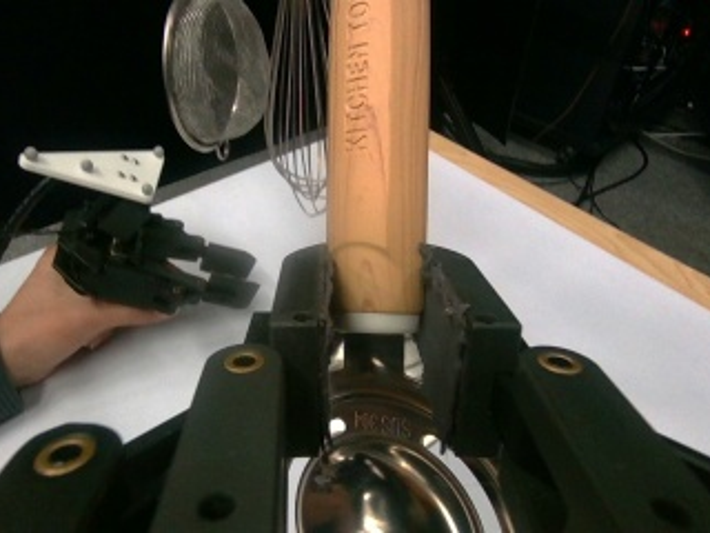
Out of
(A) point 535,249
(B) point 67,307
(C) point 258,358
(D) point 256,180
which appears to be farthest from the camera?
(D) point 256,180

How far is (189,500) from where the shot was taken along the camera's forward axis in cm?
4.8

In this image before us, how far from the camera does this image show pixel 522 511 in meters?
0.071

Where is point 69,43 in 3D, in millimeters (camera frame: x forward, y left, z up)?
(1000, 617, 483)

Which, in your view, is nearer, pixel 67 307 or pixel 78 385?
pixel 67 307

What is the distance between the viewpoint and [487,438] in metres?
0.080

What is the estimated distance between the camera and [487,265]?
1.430 ft

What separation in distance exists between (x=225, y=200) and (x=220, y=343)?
191 mm

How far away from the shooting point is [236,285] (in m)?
0.359

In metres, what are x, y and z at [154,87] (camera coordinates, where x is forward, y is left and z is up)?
(1.168, 0.501, 0.445)

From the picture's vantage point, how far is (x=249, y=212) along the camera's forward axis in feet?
1.627

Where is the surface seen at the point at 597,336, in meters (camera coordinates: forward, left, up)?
(0.379, -0.185, -0.053)

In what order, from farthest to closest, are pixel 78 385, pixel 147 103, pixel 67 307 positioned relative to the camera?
pixel 147 103 > pixel 78 385 > pixel 67 307

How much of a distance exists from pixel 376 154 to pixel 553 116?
1.701 meters

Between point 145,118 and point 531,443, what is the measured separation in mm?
1323

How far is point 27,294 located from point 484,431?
341mm

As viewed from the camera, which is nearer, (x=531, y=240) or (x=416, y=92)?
(x=416, y=92)

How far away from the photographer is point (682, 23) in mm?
1690

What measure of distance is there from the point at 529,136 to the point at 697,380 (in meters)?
1.533

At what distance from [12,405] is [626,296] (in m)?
0.472

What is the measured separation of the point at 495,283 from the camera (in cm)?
42.0

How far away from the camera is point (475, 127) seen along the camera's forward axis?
1.633 metres
